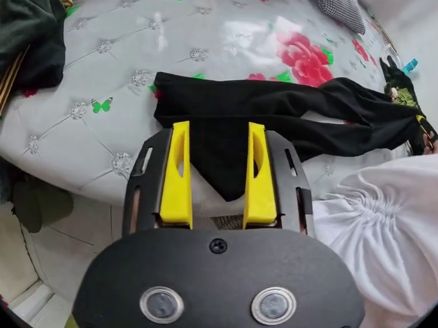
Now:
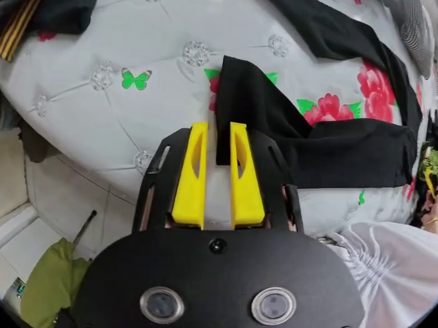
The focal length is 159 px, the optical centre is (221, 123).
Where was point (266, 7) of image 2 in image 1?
[183, 32]
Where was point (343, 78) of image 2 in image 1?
[262, 58]
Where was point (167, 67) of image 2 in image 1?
[122, 91]
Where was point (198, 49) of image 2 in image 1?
[141, 74]
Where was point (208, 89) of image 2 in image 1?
[154, 98]
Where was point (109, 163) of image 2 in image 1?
[93, 173]
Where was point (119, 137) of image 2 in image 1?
[97, 149]
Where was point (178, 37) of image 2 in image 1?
[126, 70]
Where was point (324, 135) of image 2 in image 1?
[260, 104]
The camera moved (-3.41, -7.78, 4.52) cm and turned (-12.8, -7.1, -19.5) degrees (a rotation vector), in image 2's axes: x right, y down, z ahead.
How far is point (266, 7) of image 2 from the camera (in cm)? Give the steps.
Same point in image 1: (183, 32)
Lens distortion: too large to triangulate
Depth by eye ≈ 18.6 cm
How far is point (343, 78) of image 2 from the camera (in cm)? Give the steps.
Same point in image 1: (262, 58)
Lens distortion: too large to triangulate
Depth by eye ≈ 21.3 cm
